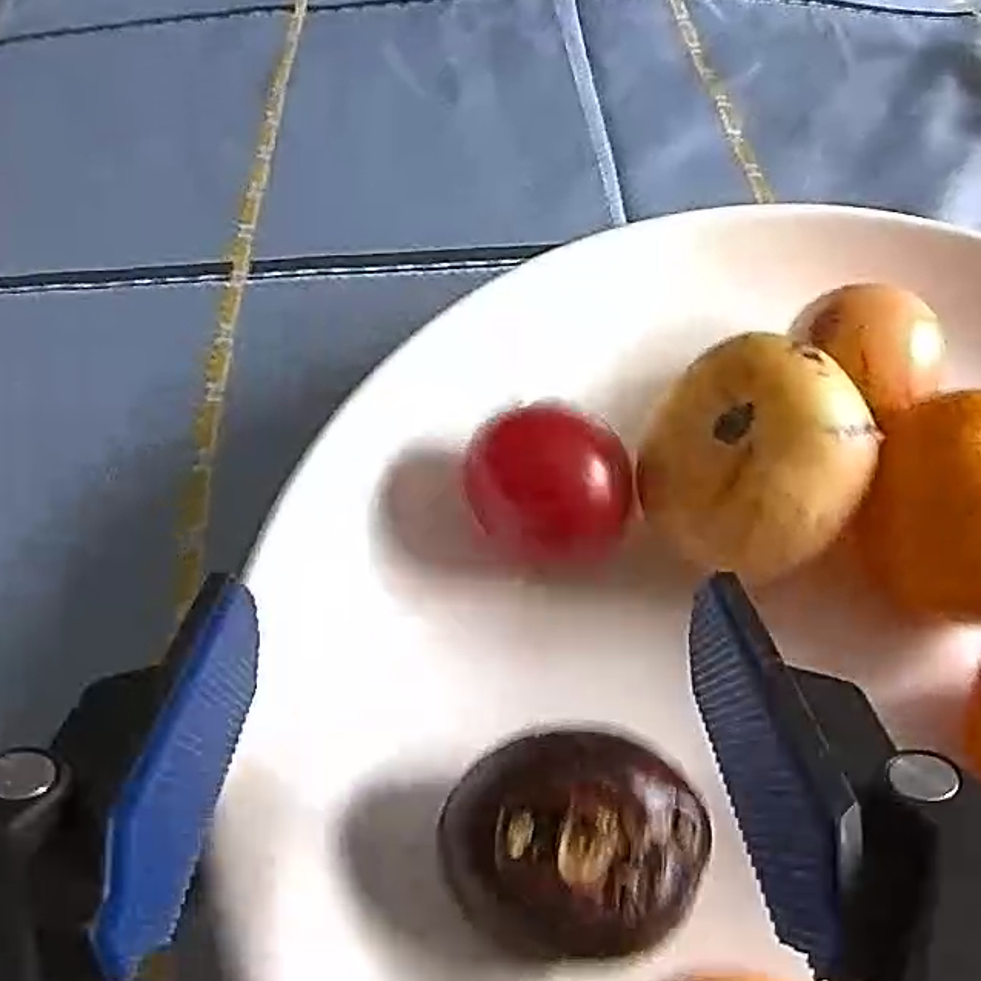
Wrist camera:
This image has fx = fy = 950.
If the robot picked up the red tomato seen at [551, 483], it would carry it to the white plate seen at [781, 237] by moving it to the right in the frame.
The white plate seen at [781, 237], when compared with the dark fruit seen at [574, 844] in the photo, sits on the right.
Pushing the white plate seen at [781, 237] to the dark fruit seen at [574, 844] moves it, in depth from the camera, closer
